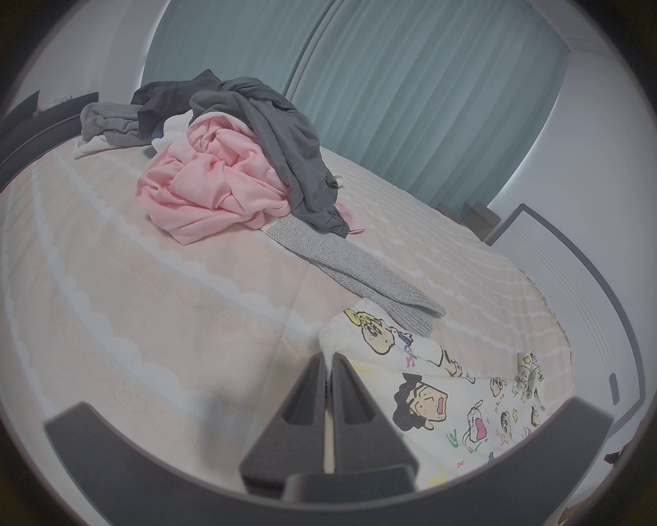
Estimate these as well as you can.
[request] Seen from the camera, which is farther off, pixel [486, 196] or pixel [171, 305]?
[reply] Pixel [486, 196].
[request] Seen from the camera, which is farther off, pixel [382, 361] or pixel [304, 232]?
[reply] Pixel [304, 232].
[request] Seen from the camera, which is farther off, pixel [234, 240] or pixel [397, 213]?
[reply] Pixel [397, 213].
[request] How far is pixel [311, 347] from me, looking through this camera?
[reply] 12.3 cm.
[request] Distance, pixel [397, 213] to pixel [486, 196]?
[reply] 138.3 cm.
